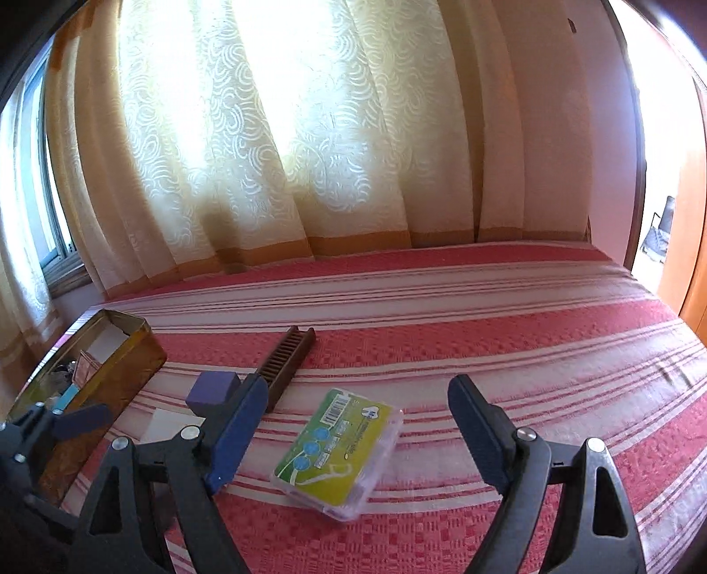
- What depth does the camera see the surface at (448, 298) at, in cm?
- 28.7 centimetres
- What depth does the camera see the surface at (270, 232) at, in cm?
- 38.6 centimetres
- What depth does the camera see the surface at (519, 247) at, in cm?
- 36.8 centimetres
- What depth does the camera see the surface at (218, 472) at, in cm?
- 6.1 centimetres
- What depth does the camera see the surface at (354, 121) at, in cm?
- 28.8 centimetres
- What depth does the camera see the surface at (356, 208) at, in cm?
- 36.9 centimetres
